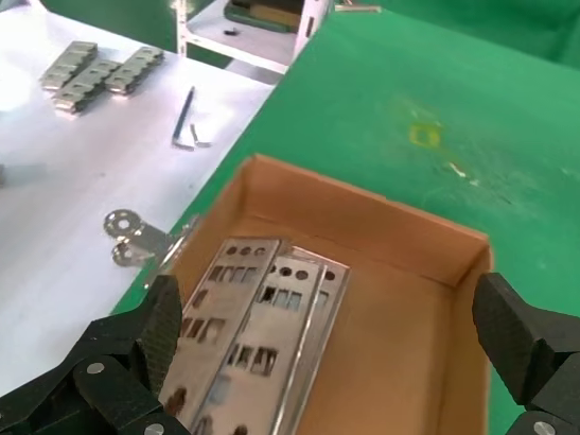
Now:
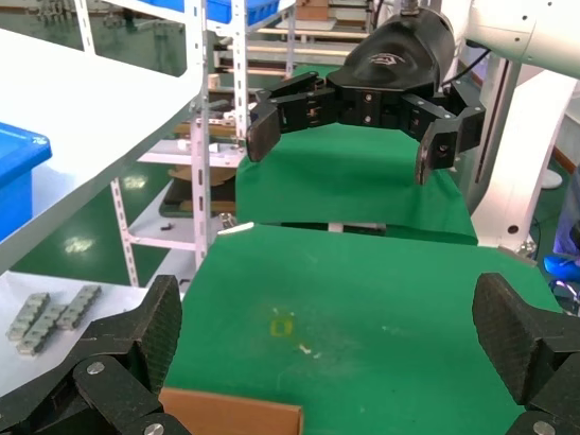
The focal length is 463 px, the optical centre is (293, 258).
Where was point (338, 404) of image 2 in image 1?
[508, 251]
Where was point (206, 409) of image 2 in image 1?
[334, 208]
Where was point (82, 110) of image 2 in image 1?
out of view
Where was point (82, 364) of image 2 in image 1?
on the gripper
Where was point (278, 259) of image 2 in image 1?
[418, 53]
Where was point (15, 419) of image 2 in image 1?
on the gripper
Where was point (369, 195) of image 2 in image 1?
[505, 28]
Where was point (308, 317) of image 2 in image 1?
[461, 132]
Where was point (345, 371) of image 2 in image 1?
[515, 211]
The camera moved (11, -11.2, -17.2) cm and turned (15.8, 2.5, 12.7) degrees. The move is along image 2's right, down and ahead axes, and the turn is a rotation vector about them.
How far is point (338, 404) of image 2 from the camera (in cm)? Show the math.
Match in image 1: (508, 251)
Lens distortion: small
With the camera's turn undone = (508, 251) rotated by (-15.8, -2.5, -12.7) degrees = (495, 333)
Disparity in x = 495 - 338 = 157 px
Pixels from centre = 495 - 293 = 202 px
Depth = (focal length * move right - pixels from centre * move ahead) / disparity = (463 * 11 - 202 * (-17.2)) / 157 = (5093 - (-3474.4)) / 157 = 8567.4 / 157 = 54.6 cm
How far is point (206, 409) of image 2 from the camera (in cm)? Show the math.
Match in image 1: (334, 208)
Lens distortion: small
With the camera's turn undone = (334, 208) rotated by (-15.8, -2.5, -12.7) degrees = (316, 330)
Disparity in x = 316 - 206 = 110 px
Pixels from centre = 316 - 293 = 23 px
Depth = (focal length * move right - pixels from centre * move ahead) / disparity = (463 * 11 - 23 * (-17.2)) / 110 = (5093 - (-395.6)) / 110 = 5488.6 / 110 = 49.9 cm
